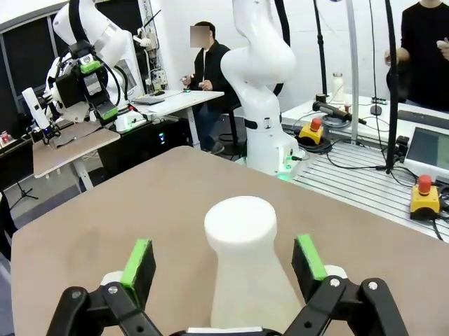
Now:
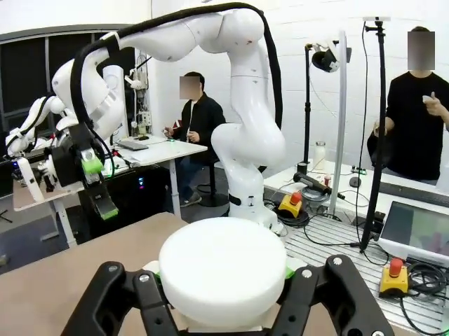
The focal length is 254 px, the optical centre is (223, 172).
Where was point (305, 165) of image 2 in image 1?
[324, 96]
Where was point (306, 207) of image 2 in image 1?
[328, 134]
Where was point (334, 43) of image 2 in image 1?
out of view
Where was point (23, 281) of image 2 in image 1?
[40, 229]
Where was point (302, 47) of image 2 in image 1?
out of view
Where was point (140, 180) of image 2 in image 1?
[161, 135]
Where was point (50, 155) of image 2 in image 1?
[54, 83]
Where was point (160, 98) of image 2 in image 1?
[172, 55]
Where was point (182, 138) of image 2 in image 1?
[198, 88]
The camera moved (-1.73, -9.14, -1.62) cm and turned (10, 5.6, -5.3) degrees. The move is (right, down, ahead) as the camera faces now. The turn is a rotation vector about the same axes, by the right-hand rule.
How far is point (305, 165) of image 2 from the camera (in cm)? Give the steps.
In image 1: (324, 96)
Lens distortion: too large to triangulate
Depth ≈ 126.3 cm
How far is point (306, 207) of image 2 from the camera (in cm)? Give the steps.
In image 1: (328, 134)
Lens distortion: too large to triangulate
Depth ≈ 104.2 cm
